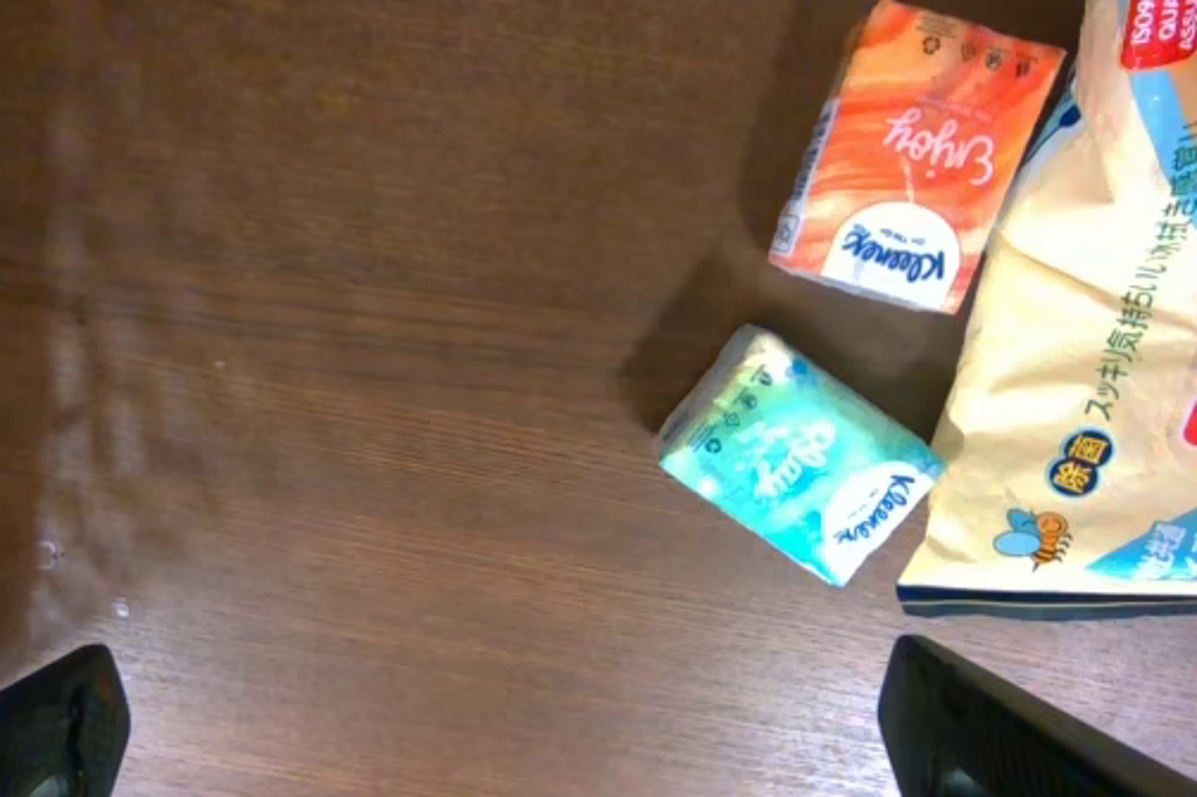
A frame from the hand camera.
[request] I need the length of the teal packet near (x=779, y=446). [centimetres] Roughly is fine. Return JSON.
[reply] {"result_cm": 8}
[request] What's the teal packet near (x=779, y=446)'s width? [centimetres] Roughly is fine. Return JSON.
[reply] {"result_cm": 5}
